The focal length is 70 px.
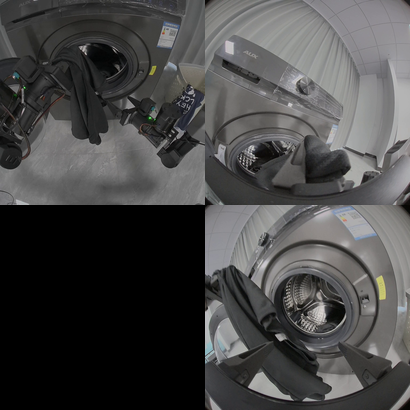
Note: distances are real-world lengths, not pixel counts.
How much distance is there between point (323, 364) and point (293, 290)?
56.4cm

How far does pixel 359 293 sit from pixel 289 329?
33.2 centimetres

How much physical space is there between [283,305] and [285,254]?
9.76 inches

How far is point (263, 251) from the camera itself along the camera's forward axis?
0.183 meters

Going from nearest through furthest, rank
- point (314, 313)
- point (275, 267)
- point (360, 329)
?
point (360, 329), point (275, 267), point (314, 313)

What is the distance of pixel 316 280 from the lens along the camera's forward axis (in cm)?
44.8

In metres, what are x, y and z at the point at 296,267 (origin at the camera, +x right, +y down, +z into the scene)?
(-0.030, -0.115, 0.182)

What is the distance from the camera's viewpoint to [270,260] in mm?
196

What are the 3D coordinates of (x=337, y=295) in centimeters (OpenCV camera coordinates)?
(20.1, -7.7, 44.3)

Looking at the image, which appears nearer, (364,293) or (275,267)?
(364,293)

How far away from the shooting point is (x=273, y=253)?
0.590 feet

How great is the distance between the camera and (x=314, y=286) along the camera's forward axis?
0.467 metres

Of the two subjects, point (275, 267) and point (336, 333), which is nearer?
point (275, 267)

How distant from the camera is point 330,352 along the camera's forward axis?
256mm

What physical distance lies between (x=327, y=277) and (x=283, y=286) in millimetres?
187

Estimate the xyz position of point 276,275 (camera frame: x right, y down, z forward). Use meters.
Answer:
(-0.113, -0.121, 0.226)

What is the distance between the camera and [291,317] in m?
0.500

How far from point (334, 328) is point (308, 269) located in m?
0.264

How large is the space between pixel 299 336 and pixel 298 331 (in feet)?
0.118

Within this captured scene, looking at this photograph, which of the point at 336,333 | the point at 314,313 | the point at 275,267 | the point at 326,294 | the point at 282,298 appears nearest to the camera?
the point at 275,267

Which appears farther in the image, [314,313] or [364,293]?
[314,313]

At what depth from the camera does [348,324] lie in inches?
7.17

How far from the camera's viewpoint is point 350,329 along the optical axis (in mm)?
183
